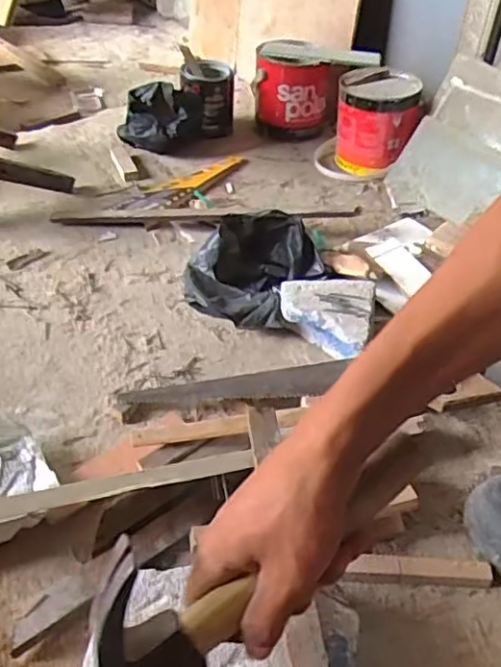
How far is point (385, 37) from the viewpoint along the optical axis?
4.724 feet

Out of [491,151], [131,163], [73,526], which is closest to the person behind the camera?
[73,526]

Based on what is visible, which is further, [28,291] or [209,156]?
[209,156]

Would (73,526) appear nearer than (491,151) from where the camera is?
Yes

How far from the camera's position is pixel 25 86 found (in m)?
1.42

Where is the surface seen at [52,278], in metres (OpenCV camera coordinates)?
(-0.283, -0.080, 0.913)

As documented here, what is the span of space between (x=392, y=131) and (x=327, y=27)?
0.35 meters

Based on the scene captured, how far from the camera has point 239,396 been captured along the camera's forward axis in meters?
0.72

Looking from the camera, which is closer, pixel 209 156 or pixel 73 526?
pixel 73 526

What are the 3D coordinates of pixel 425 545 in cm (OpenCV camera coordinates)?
(17.6, 21.3, 61.7)

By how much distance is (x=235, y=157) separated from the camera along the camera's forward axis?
1196 millimetres

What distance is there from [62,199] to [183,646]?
0.86 metres

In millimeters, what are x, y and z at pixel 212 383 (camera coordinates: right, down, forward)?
(-43, 59, 730)

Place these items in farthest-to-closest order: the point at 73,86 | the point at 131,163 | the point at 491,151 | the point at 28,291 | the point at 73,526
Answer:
1. the point at 73,86
2. the point at 131,163
3. the point at 491,151
4. the point at 28,291
5. the point at 73,526

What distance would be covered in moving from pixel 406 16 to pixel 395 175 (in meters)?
0.57

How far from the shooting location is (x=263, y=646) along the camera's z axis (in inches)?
13.15

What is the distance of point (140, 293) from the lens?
895mm

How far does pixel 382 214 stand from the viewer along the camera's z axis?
3.586 feet

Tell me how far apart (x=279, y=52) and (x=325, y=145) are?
0.645 ft

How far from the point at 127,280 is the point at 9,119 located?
0.64 m

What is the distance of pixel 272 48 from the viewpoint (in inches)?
47.08

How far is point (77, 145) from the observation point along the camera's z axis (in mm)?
1204

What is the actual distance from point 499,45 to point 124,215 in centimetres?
73.1
